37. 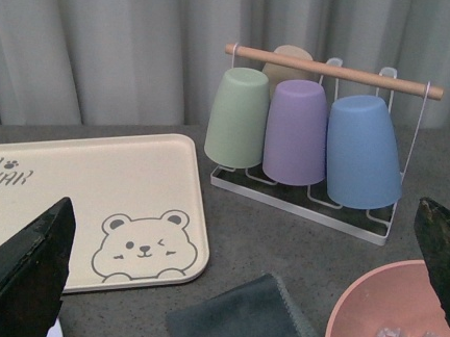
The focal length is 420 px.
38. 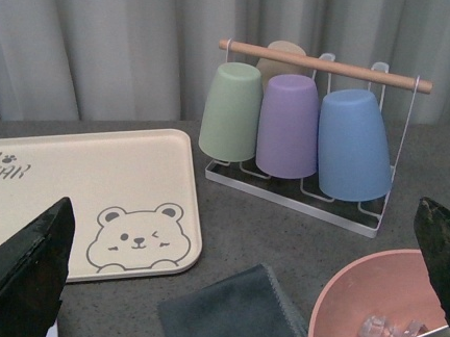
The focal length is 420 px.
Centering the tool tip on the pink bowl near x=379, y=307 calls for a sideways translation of 140 mm to the right.
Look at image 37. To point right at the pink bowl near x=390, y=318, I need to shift 145 mm to the right and 243 mm down.
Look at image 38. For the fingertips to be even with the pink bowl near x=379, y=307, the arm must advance 142 mm.
